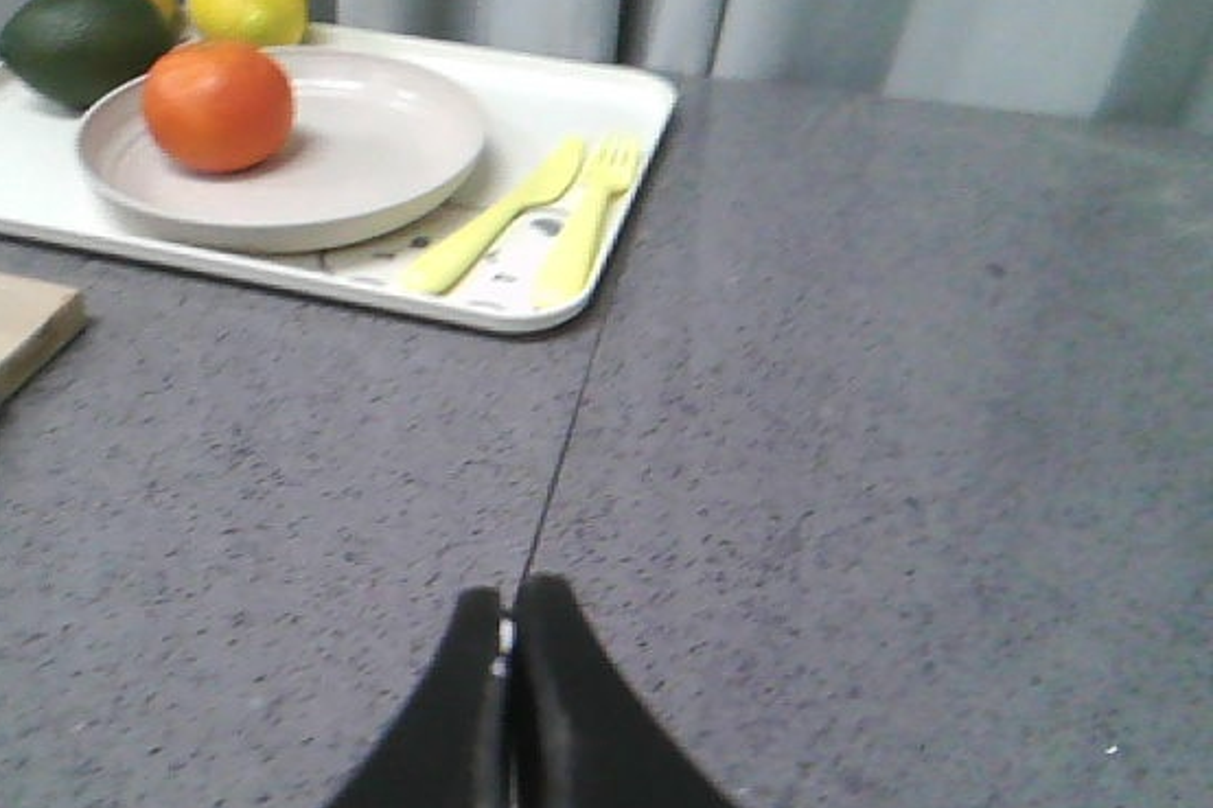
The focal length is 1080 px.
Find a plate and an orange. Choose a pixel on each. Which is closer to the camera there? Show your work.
Plate: at (384, 143), depth ≈ 58.0 cm
Orange: at (217, 99), depth ≈ 50.5 cm
Depths: 50.5 < 58.0
Closer to the camera: orange
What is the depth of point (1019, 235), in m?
0.530
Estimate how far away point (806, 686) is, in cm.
31.4
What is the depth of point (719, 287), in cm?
48.5
